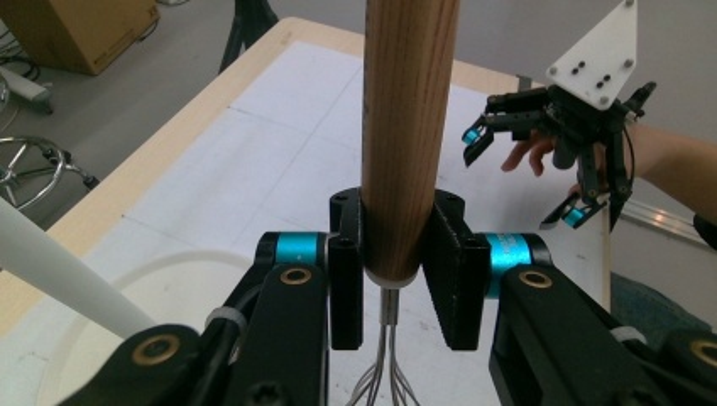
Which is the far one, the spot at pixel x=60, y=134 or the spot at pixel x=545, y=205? The spot at pixel x=60, y=134.
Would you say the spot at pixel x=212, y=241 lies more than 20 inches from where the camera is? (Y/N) N.
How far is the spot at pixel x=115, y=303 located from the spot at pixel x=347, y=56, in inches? 20.2 inches.
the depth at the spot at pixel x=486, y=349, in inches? 13.3 inches.
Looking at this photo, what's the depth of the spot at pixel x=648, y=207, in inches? 51.0 inches.
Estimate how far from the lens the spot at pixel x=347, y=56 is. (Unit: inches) 23.9 inches.
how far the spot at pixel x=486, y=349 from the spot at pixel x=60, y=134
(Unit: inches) 61.5 inches.
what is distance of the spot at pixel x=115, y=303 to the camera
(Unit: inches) 8.1 inches.
